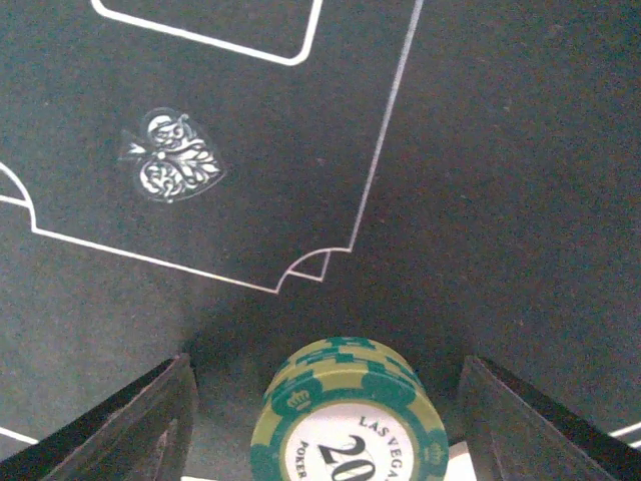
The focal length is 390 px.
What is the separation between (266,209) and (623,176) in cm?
7.9

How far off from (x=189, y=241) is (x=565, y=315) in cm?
9.0

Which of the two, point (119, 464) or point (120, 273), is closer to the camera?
point (119, 464)

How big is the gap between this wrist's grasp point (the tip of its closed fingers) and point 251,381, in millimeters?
19

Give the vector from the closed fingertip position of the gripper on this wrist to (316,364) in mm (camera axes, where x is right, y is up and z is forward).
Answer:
(-3, 8, -15)

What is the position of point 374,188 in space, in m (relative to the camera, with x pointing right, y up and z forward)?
(0.013, 0.012, 0.087)

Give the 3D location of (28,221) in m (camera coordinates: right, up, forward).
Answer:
(-0.066, 0.005, 0.089)

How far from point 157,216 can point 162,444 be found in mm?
48

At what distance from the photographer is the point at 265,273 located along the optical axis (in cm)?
9.1

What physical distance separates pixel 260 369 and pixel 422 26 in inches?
3.34

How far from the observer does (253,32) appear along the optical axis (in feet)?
0.264

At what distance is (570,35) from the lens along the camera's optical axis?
0.080 metres

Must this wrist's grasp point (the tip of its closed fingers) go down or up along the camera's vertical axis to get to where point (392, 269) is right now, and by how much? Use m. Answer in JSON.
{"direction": "up", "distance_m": 0.027}

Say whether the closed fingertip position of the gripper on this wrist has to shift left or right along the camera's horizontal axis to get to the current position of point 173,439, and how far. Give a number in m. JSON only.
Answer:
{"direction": "left", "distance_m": 0.034}

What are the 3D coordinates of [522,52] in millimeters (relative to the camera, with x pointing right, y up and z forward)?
(43, 39, 81)

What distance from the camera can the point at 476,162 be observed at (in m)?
0.085

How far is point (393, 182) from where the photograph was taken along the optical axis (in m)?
0.086

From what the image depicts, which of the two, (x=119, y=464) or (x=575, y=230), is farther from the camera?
(x=575, y=230)

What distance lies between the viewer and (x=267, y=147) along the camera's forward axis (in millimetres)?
85

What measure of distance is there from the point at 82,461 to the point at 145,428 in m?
0.017

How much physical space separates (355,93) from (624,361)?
0.091 metres

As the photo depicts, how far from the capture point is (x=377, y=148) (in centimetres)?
8.5

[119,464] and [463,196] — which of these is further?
[463,196]

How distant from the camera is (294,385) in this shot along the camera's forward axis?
0.076 metres

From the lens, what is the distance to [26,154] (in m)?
0.086
